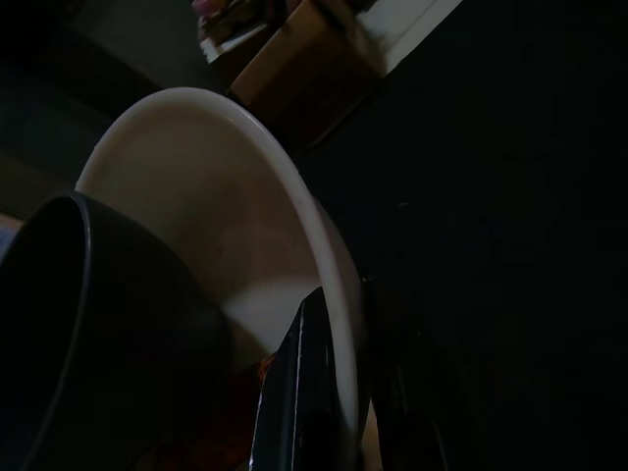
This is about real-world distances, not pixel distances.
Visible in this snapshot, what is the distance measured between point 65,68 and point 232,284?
96.6 centimetres

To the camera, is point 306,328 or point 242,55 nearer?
point 306,328

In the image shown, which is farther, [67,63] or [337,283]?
[67,63]

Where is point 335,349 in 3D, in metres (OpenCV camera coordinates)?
(0.004, 0.021, 0.073)

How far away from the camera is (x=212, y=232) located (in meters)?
0.153

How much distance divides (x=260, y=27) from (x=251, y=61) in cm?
9.1

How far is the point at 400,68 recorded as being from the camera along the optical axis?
44.82 inches

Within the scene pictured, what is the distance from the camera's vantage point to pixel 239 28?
112.7 cm

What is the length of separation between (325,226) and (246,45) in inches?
45.97

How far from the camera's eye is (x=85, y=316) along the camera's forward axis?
0.090 meters

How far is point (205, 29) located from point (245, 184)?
1.174m

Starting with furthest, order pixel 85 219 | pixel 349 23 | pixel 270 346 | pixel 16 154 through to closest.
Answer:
pixel 349 23 → pixel 16 154 → pixel 270 346 → pixel 85 219

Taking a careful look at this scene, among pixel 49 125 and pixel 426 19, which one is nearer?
pixel 49 125

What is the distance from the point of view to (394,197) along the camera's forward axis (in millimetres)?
971

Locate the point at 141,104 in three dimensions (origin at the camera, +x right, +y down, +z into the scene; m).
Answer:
(-0.052, -0.039, 0.120)

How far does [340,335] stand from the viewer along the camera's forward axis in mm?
73

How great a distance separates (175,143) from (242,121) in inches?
1.95

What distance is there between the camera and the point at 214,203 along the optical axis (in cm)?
14.6

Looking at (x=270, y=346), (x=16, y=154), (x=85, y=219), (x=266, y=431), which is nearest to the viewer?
(x=266, y=431)

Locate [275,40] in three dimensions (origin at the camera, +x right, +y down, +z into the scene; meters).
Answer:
(-0.103, -0.509, 1.054)

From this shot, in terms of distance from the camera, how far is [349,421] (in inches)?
2.68

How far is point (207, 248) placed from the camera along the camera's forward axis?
0.511 ft

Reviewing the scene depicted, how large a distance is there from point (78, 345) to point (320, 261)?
57 millimetres
